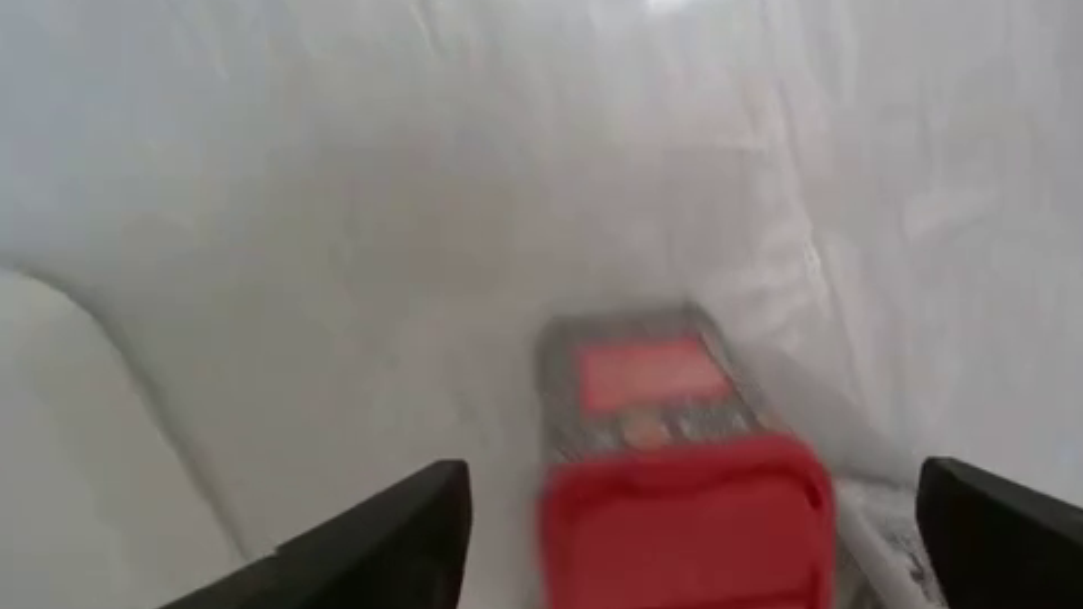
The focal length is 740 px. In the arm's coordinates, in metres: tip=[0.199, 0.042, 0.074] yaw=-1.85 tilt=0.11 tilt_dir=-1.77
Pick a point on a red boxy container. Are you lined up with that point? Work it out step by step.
Red boxy container: at (679, 578)
Spot straight below the gripper: (702, 494)
Offset right in the image ≈ -0.005 m
Offset up in the image ≈ -0.009 m
Image right, in the arm's axes = (cos(yaw), sin(yaw)) = (cos(-1.85), sin(-1.85)) = (-0.276, -0.961)
Image up, in the arm's axes = (-sin(yaw), cos(yaw)) = (0.961, -0.276)
Move = offset right × image right + offset up × image up = -0.005 × (-0.276, -0.961) + (-0.009) × (0.961, -0.276) = (-0.007, 0.007) m
Target = tip + move = (0.199, 0.042) + (-0.007, 0.007) = (0.192, 0.049) m
Distance to move = √((-0.007)² + 0.007²) = 0.010 m
Lined up (within 0.02 m)? 0.010 < 0.02, so yes
